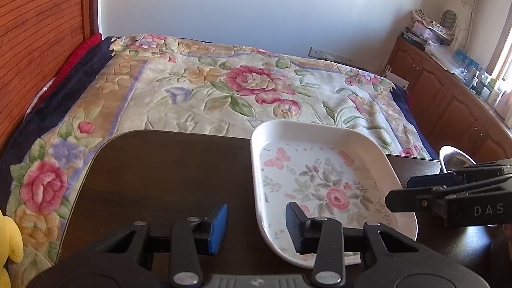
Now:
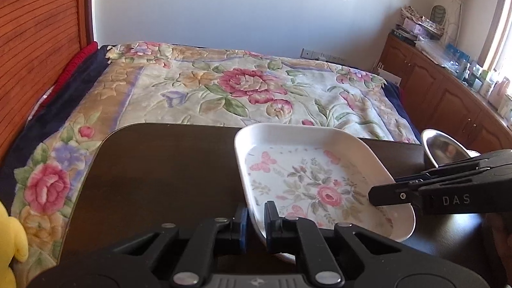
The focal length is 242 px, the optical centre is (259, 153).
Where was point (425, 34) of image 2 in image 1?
[435, 39]
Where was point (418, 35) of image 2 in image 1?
[428, 40]
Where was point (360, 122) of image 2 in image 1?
[368, 127]
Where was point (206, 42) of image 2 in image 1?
[213, 37]
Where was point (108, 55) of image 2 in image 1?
[112, 47]
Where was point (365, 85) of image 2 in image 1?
[373, 88]
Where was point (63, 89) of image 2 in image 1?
[64, 82]
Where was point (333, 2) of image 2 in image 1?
[342, 2]
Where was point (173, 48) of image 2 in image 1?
[179, 42]
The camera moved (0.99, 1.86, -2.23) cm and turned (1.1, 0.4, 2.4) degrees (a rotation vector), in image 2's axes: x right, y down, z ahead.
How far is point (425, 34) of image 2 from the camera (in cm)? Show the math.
In image 1: (435, 39)
Lens distortion: too large to triangulate
Depth by eye ≈ 143.8 cm
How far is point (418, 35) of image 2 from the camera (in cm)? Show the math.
In image 1: (428, 40)
Lens distortion: too large to triangulate
Depth by eye ≈ 143.9 cm
